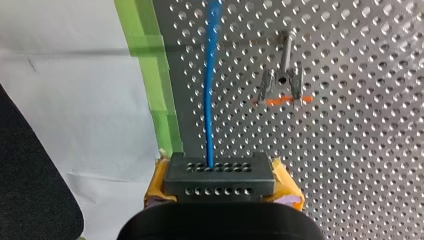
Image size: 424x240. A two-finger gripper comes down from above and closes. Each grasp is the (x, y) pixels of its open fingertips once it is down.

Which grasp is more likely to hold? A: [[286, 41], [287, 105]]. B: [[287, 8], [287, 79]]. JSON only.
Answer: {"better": "A", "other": "finger_hits_object"}

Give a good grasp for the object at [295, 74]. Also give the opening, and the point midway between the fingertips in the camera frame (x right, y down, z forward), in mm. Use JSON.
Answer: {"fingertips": [[273, 81], [312, 68]], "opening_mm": 34, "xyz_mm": [69, -46, 263]}

